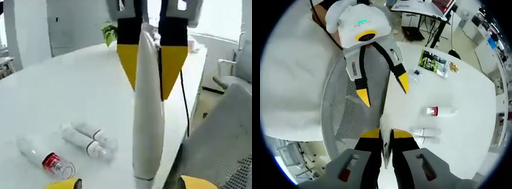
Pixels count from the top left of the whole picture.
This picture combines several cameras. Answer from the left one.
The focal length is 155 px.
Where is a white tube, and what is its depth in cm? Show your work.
Location: (148, 112)
Edges: (134, 107), (163, 108)
Apparent span = √((163 - 134)² + (108 - 107)²) = 29 px
Actual span ≈ 2.3 cm
Distance from the camera = focal length × actual span / apparent span = 155 × 2.3 / 29 = 12.3 cm
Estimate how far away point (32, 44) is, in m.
2.25
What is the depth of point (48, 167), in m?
0.24
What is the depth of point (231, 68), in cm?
159.9
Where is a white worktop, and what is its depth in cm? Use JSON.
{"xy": [33, 106], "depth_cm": 47.5}
